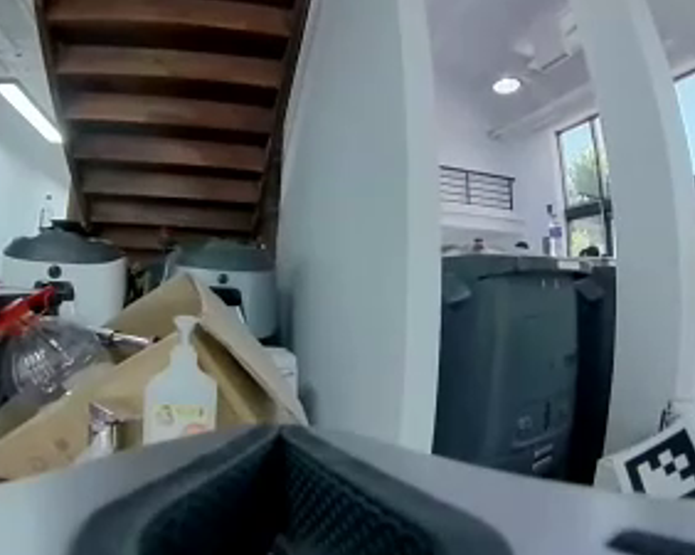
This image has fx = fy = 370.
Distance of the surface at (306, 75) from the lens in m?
1.98 m
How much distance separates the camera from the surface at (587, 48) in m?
1.22 m
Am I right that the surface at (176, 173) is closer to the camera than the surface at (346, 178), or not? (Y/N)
N
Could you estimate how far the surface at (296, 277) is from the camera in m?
2.01 m
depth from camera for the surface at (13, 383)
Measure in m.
0.58 m
